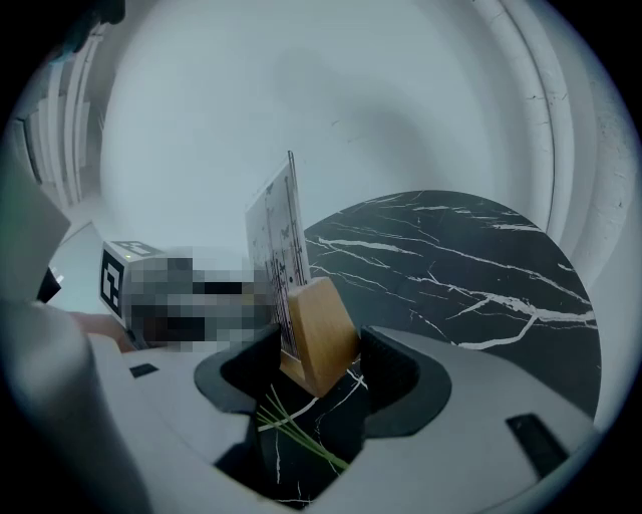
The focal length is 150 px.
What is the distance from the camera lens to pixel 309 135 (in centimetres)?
43.2

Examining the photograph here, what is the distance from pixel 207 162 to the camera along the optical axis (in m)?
0.52

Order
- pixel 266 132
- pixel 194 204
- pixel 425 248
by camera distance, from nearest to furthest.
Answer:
pixel 425 248
pixel 266 132
pixel 194 204

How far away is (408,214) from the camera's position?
0.31 meters

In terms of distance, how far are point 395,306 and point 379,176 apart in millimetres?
466

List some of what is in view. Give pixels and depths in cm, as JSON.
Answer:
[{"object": "matching block", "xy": [321, 327], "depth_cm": 7.5}]

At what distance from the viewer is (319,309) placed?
3.02 inches

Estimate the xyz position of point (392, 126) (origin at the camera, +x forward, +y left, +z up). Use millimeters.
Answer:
(369, -228, 405)

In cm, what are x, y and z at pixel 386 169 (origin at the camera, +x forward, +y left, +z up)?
(45.3, -22.5, 29.3)

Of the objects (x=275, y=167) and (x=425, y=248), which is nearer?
(x=425, y=248)

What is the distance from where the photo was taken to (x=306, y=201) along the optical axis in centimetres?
57.8

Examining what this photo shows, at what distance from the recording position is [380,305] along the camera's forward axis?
0.18 meters

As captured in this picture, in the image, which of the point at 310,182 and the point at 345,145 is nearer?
the point at 345,145

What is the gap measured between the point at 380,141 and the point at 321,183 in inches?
9.85

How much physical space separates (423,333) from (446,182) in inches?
22.51

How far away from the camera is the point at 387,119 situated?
1.178 feet

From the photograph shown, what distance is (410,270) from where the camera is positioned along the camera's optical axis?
19.8cm

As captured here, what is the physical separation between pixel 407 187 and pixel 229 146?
705mm
